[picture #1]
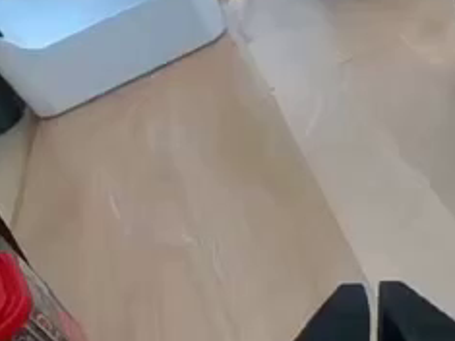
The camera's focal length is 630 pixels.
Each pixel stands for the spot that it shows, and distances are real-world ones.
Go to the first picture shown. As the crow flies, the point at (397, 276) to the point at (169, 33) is 33.2 cm.
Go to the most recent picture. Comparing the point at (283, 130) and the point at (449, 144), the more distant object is the point at (283, 130).
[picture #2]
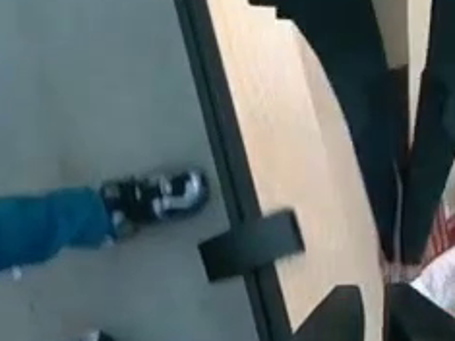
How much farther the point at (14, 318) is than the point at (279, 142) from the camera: 117.5 cm.
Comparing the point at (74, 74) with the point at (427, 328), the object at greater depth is the point at (74, 74).
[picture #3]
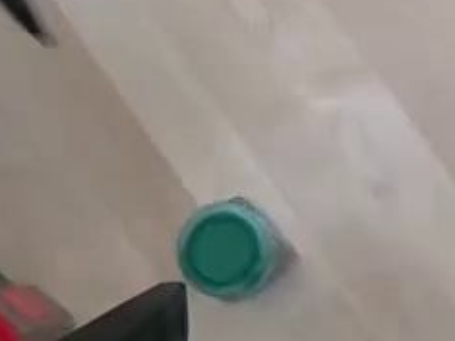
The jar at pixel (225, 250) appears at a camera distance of 29.3 cm.
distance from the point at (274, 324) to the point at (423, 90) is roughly 17.5 cm
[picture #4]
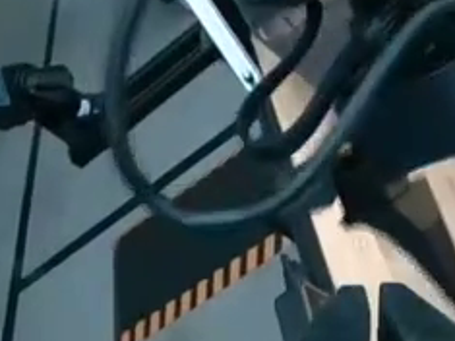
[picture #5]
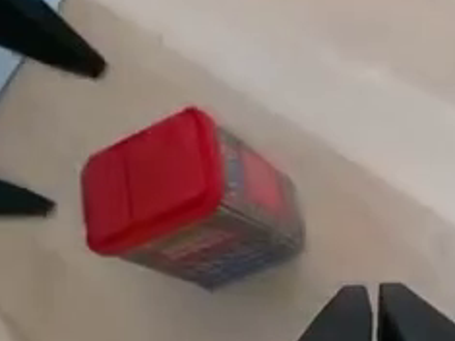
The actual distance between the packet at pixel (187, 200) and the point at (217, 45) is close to 15.7 cm.
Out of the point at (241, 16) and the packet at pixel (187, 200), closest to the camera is the packet at pixel (187, 200).
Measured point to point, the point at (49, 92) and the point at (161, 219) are 22.8 cm apart.
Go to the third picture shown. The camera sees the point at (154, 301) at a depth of 9.7 cm.
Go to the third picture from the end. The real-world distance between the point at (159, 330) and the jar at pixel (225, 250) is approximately 20.3 cm.
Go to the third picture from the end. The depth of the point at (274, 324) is 38.6 cm.
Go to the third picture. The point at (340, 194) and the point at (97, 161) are 15.8 cm apart.
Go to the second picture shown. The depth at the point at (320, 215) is 32.7 cm.
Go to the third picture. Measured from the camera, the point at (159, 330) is 9.1 cm away.
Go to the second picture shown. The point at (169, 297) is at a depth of 132.0 cm.
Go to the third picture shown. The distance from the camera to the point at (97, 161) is 42.2 cm.
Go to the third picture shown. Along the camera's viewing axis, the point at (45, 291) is 41.7 cm out.
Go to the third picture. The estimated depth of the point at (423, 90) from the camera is 38.8 cm.
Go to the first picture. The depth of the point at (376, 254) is 26.6 cm.
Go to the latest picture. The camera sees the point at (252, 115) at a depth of 34.3 cm.
